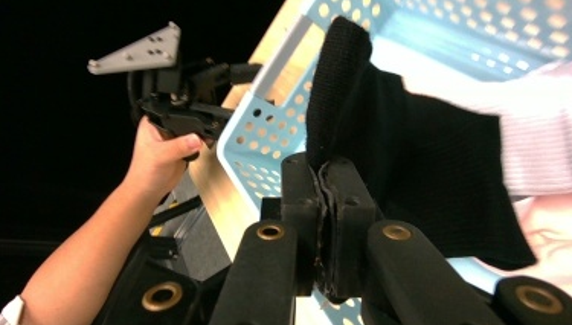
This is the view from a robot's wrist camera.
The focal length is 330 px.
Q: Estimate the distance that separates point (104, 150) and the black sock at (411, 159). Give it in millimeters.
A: About 1176 mm
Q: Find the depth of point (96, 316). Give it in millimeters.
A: About 438 mm
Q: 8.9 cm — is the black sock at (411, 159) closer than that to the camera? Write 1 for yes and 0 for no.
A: 0
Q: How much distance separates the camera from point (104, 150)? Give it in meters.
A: About 1.152 m
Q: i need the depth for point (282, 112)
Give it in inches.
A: About 12.4 in
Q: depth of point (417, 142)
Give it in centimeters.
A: About 22.1 cm
